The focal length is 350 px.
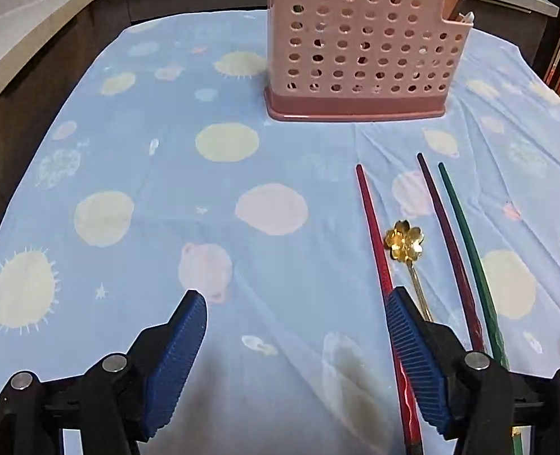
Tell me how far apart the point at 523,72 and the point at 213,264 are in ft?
1.812

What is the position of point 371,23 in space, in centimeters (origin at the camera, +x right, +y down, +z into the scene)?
(7.1, -15.9, 23.1)

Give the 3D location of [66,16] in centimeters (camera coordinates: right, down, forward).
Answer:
(-42.1, -39.4, 48.1)

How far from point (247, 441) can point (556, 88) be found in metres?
1.303

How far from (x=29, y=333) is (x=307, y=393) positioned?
0.179m

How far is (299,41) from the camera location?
0.246 meters

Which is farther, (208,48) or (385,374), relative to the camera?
(208,48)

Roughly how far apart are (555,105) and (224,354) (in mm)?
522

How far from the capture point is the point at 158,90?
1.092 feet

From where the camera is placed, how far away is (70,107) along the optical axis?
1.062 ft

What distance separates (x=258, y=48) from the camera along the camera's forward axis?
38.5 cm

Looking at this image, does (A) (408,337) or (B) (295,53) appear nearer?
(A) (408,337)

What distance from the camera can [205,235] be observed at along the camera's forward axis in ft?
0.740

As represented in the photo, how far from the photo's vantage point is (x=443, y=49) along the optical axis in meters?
0.258

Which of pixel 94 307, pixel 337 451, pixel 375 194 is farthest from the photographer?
pixel 375 194

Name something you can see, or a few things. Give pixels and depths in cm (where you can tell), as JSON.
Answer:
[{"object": "red chopstick", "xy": [386, 281]}, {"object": "tablecloth", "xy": [158, 264], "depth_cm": 21.2}, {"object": "pink perforated utensil holder", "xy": [361, 56], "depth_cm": 25.6}]

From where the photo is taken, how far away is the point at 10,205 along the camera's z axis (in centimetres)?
24.0

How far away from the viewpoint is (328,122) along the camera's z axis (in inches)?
11.85
